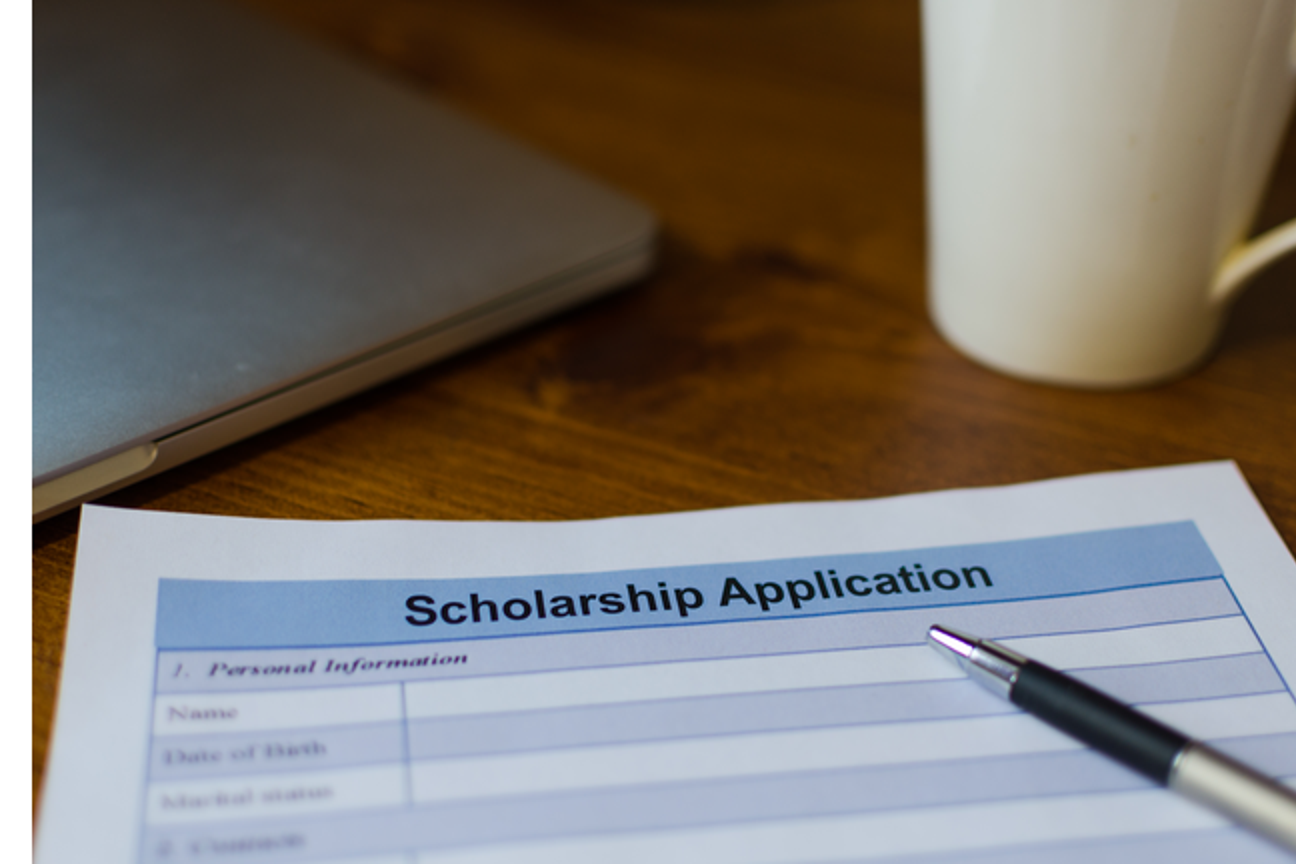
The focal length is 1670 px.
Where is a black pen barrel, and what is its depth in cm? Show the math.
Location: (1097, 721)
Endpoints: (1017, 679), (1173, 761)
Apparent size = √((1173 - 1017)² + (761 - 679)²) = 176 px
Real size ≈ 3.1 cm
Depth = focal length · real size / apparent size = 1670 · 3.1 / 176 = 29.4 cm
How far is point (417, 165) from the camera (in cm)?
41.7
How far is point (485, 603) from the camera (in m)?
0.319
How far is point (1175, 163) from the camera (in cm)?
34.7
